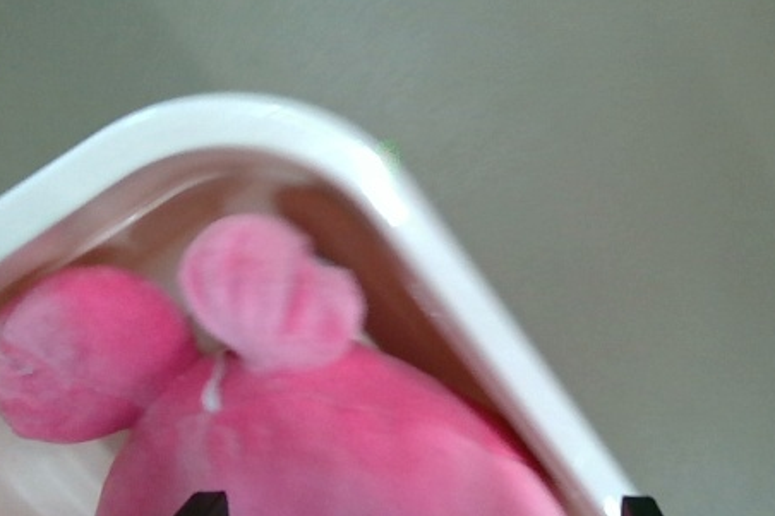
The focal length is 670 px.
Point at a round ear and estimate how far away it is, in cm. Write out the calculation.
Pixel: (266, 288)
Opposite edges: (199, 237), (342, 356)
Size in pixels = √((342 - 199)² + (356 - 237)²) = 186 px
True size ≈ 6.1 cm
Distance from the camera = focal length × true size / size in pixels = 670 × 6.1 / 186 = 22.0 cm
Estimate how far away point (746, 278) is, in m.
0.380
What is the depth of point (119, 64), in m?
0.294
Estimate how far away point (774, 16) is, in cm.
36.9
